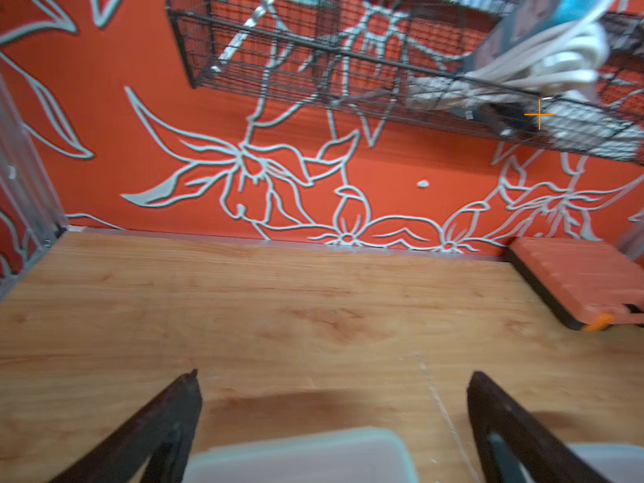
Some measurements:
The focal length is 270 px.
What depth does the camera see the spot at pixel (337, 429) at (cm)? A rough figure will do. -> 31 centimetres
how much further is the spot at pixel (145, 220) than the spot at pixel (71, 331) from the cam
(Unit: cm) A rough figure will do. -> 14 centimetres
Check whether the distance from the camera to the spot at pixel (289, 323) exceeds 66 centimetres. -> nope
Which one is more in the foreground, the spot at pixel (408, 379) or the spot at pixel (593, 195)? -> the spot at pixel (408, 379)
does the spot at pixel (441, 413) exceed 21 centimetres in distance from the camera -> yep
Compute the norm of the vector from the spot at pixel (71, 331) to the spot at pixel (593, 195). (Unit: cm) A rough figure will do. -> 91 centimetres
